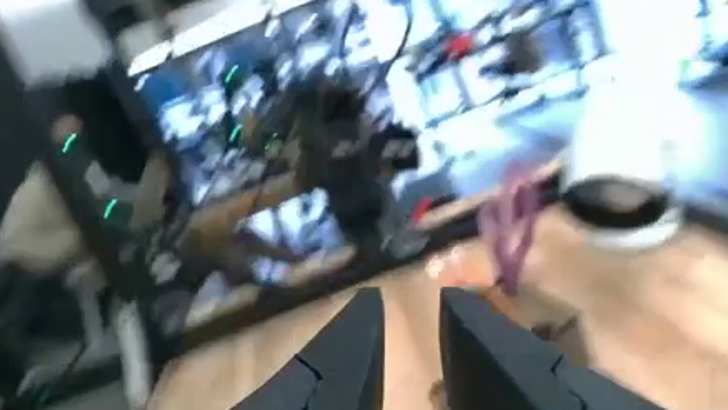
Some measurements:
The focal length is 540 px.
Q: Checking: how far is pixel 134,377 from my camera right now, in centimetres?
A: Roughly 76.0 centimetres.
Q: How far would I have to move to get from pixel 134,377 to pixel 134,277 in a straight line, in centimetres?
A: Somewhere around 14.4 centimetres.
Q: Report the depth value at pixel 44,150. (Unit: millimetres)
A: 735 millimetres from the camera.
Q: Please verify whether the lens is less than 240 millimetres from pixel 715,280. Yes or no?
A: no
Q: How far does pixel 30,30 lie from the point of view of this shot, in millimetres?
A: About 4474 millimetres from the camera.
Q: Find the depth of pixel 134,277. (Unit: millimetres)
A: The depth is 800 millimetres.
